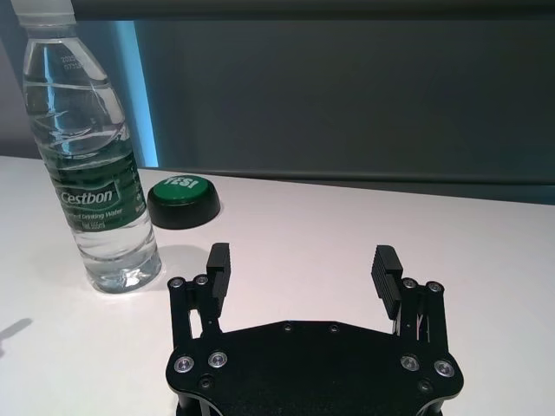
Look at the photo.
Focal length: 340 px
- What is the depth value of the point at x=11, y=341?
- About 24.7 centimetres.
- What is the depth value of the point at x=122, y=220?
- About 25.9 centimetres.
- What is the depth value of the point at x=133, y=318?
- About 26.4 centimetres.
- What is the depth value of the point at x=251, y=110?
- About 73.2 centimetres.
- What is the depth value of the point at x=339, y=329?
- About 11.0 centimetres.
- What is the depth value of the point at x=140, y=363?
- About 23.0 centimetres.
